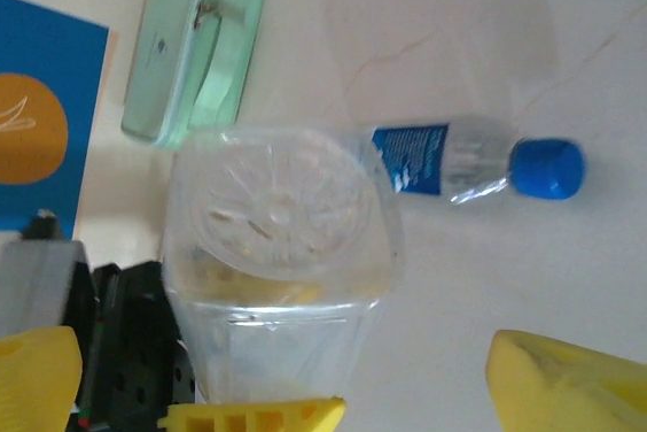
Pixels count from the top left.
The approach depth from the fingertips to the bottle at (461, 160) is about 15.3 centimeters.
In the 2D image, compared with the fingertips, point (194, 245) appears higher.
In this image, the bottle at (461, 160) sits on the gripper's right.
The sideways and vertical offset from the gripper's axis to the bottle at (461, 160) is 9.5 centimeters right and 2.2 centimeters down.
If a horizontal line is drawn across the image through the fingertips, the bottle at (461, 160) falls above it.
